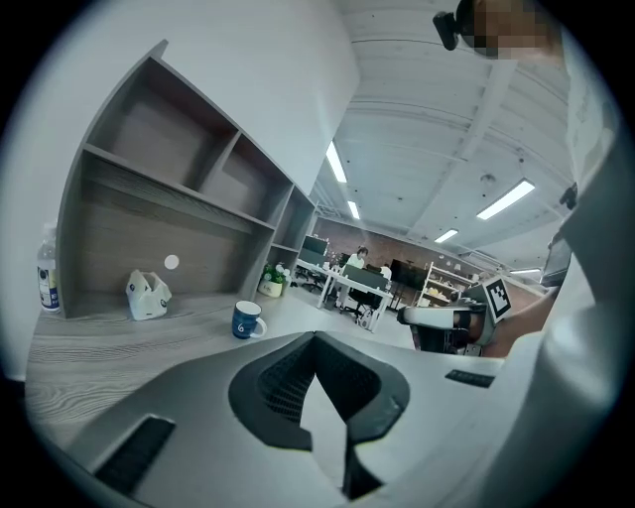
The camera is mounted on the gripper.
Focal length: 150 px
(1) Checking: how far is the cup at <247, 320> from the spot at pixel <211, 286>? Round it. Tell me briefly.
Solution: That's roughly 32 cm.
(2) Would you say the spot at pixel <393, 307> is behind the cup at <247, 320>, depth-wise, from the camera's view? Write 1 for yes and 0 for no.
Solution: 1
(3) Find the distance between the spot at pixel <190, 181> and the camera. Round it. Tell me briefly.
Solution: Somewhere near 36 cm.
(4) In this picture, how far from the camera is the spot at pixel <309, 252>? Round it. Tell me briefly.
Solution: 310 cm from the camera.
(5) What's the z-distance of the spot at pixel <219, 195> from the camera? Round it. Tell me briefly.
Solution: 47 cm from the camera.
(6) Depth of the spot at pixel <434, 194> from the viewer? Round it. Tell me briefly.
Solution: That's 247 cm.
